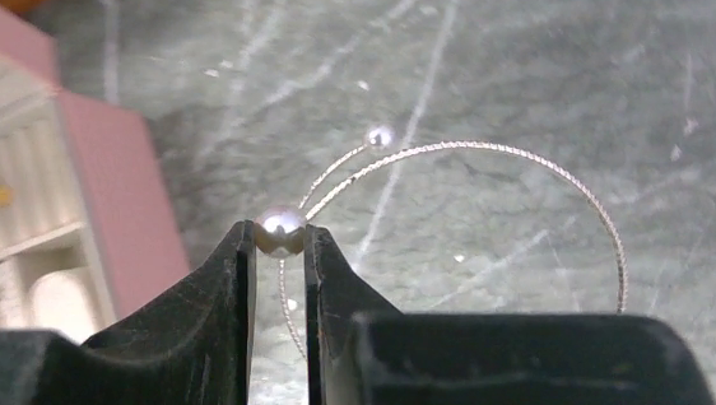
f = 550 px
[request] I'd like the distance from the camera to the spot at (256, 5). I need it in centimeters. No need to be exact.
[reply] 32
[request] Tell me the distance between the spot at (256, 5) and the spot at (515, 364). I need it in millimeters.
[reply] 322
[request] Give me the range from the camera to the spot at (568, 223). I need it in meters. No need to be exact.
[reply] 0.29
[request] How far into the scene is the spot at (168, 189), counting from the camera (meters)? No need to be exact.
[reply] 0.33
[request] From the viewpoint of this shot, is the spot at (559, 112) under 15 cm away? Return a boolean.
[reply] False
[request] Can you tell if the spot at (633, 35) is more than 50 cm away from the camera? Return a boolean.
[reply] False
